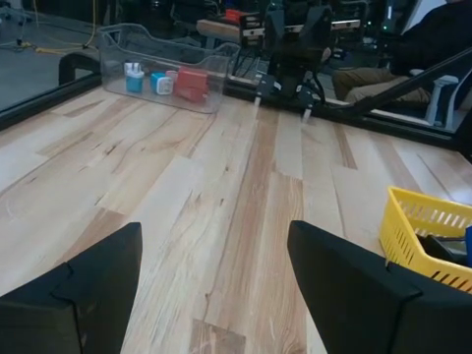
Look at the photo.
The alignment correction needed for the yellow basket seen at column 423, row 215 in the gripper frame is 23.6 centimeters right and 9.4 centimeters down.
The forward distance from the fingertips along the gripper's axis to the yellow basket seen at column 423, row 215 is 20.7 centimeters.
